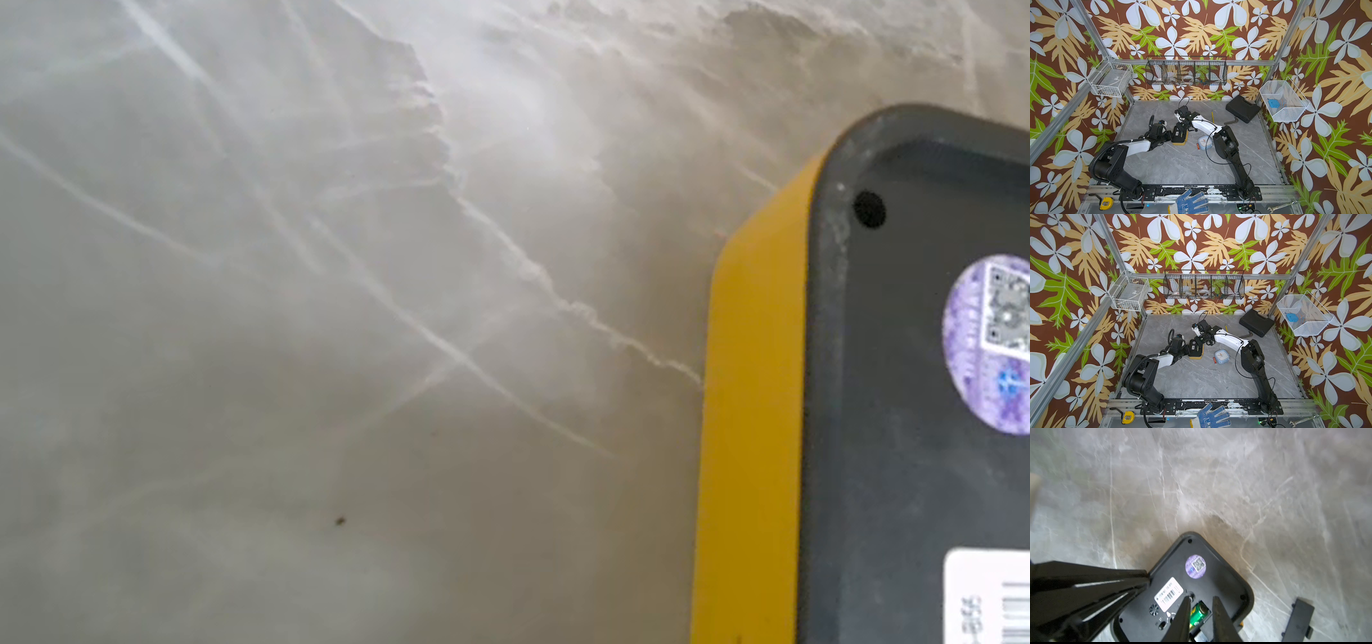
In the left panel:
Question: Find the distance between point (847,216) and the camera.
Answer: Point (847,216) lies at roughly 10.0 cm from the camera.

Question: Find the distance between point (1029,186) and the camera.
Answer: Point (1029,186) lies at roughly 10.8 cm from the camera.

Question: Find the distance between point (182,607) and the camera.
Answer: Point (182,607) lies at roughly 12.0 cm from the camera.

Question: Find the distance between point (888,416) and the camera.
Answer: Point (888,416) lies at roughly 10.0 cm from the camera.

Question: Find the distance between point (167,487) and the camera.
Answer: Point (167,487) lies at roughly 12.2 cm from the camera.

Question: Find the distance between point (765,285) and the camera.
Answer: Point (765,285) lies at roughly 10.9 cm from the camera.

